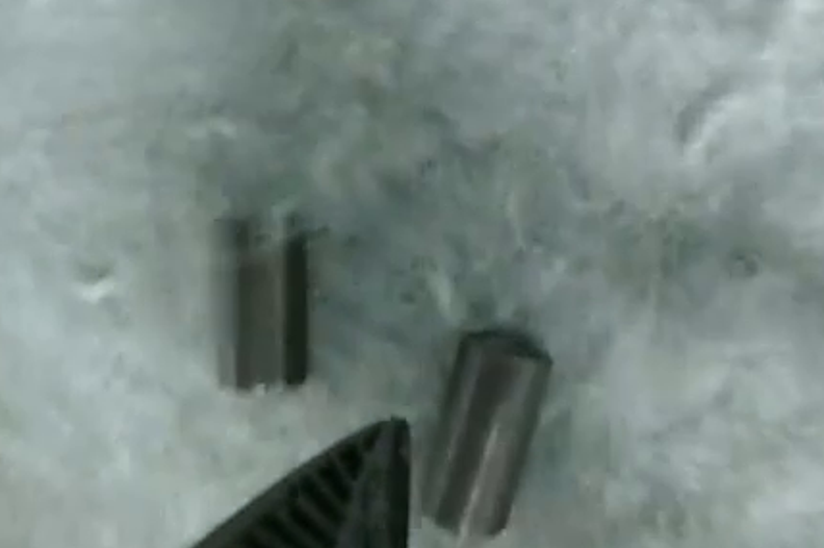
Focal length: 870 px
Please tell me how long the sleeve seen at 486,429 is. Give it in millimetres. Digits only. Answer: 40
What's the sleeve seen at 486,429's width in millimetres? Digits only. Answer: 18
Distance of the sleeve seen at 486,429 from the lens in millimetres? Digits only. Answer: 162
